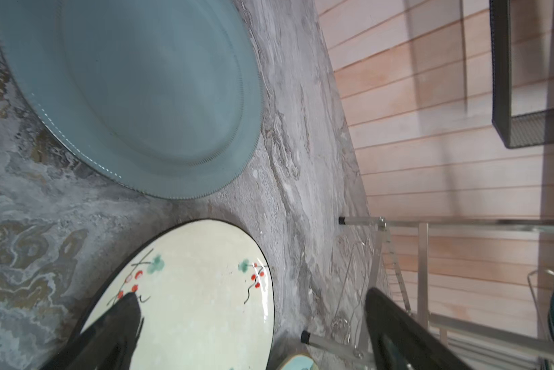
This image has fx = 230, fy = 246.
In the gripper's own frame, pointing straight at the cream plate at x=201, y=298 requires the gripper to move down.
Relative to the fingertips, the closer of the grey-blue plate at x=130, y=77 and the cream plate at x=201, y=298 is the cream plate.
